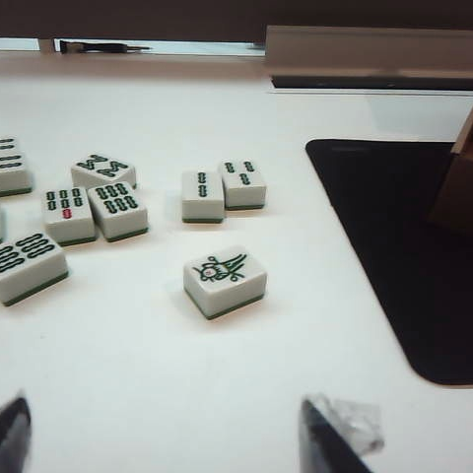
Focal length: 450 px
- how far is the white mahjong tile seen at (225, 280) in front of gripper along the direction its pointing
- Approximately 0.16 metres.
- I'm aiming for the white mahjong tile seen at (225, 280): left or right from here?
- Pretty sure it's right.
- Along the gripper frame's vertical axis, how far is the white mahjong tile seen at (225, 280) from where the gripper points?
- The gripper should go 0.07 metres down.
